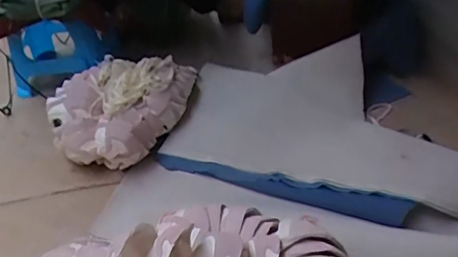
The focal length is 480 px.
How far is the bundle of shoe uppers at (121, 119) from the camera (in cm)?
130.2
